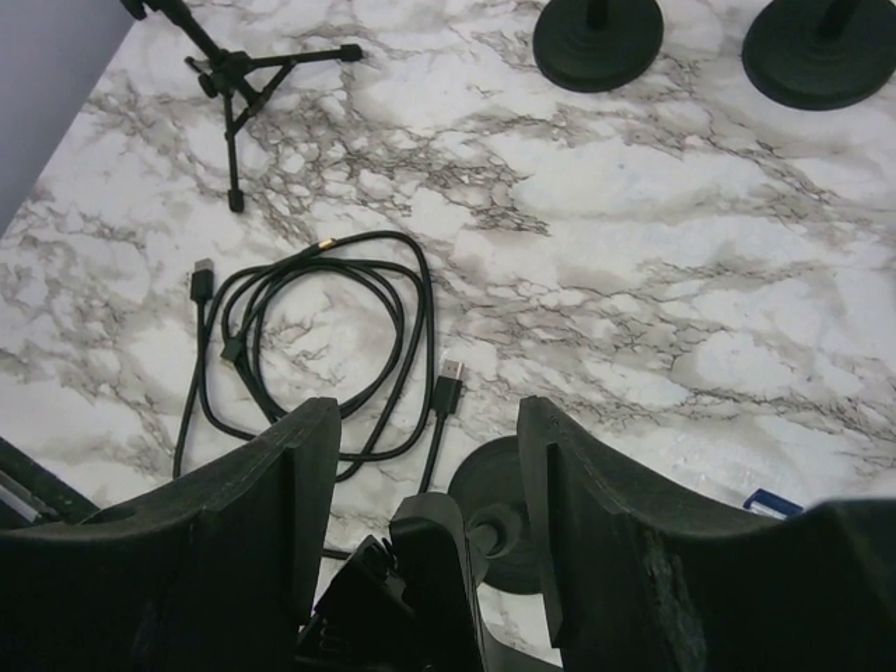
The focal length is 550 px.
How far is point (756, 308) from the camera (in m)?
0.396
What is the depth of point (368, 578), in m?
0.123
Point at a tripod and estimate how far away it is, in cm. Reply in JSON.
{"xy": [221, 73], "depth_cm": 48.2}
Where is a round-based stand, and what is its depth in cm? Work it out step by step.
Location: (592, 45)
Edges: (534, 46), (660, 46)
Size in the image = 660 − 534 = 126 px
True size ≈ 10.5 cm
Distance from the camera = focal length × true size / size in the image = 550 × 10.5 / 126 = 45.8 cm
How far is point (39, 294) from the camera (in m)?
0.558
